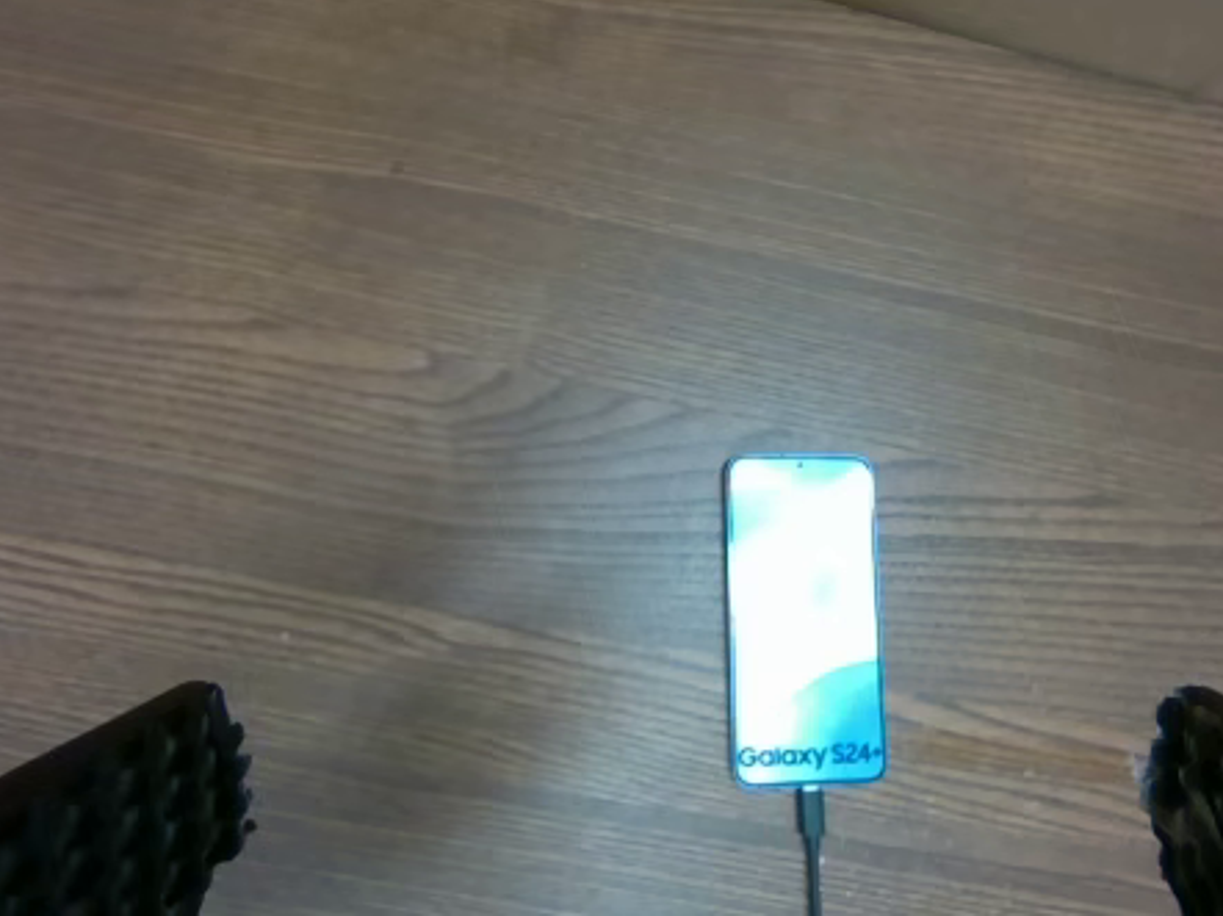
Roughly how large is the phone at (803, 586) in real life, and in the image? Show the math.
Actual span ≈ 15.8 cm
Opposite edges: (799, 454), (809, 783)
Span in the image = √((809 - 799)² + (783 - 454)²) = 329 px
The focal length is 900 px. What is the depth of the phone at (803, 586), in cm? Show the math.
Depth = focal length × actual span / span in the image = 900 × 15.8 / 329 = 43.2 cm
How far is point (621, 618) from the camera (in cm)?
43.5
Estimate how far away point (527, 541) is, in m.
0.436
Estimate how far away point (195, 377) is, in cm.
42.9
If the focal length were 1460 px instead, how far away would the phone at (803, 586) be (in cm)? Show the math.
Depth = focal length × actual span / span in the image = 1460 × 15.8 / 329 = 70.1 cm
